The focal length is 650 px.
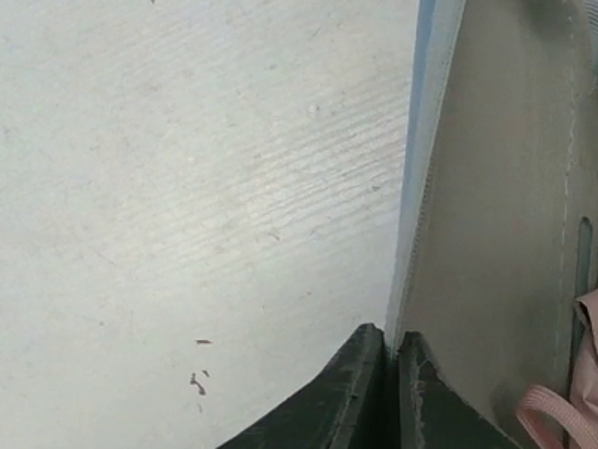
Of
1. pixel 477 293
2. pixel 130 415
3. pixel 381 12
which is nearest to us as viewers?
pixel 477 293

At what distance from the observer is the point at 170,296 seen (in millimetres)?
248

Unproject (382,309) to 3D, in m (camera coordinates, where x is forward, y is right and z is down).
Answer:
(0.230, 0.030, 0.031)

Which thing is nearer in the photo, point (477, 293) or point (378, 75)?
point (477, 293)

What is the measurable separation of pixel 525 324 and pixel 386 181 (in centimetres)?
7.1

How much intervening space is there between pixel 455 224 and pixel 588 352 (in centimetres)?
6.3

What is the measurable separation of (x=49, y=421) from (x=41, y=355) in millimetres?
25

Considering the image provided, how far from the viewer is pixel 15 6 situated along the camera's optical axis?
0.26m

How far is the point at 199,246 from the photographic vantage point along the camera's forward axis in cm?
24.5

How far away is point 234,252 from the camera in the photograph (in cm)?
24.2

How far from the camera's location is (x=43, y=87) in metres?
0.26

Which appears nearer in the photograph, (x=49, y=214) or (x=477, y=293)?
(x=477, y=293)

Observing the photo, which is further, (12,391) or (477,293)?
(12,391)

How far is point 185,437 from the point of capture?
24.7cm

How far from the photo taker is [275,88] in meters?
0.24

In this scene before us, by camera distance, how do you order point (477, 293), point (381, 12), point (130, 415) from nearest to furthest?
1. point (477, 293)
2. point (381, 12)
3. point (130, 415)

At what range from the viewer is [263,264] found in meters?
0.24

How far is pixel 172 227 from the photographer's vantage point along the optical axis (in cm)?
24.7

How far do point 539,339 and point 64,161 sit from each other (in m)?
0.18

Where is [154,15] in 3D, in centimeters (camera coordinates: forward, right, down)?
(24.9, -5.0, -7.4)

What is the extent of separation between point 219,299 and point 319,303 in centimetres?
3.7

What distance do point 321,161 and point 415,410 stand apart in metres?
0.15

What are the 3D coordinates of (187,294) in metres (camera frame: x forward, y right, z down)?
(0.246, -0.040, 0.026)
